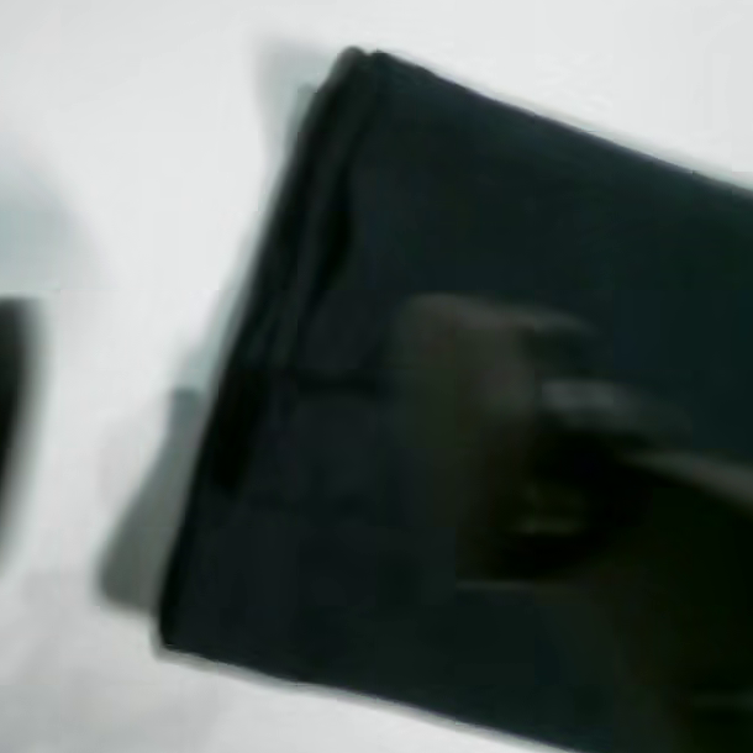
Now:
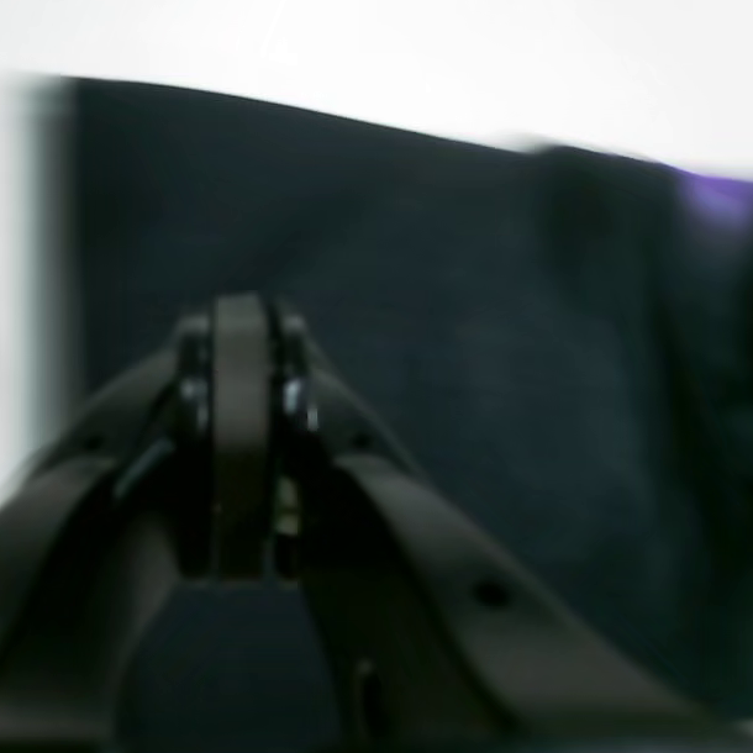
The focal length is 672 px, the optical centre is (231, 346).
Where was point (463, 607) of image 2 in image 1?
on the gripper
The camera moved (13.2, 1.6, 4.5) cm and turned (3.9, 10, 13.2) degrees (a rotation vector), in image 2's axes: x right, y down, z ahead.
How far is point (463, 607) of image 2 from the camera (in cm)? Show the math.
Same point in image 1: it moves with the camera, so can't triangulate
Depth by eye ≈ 6.1 cm
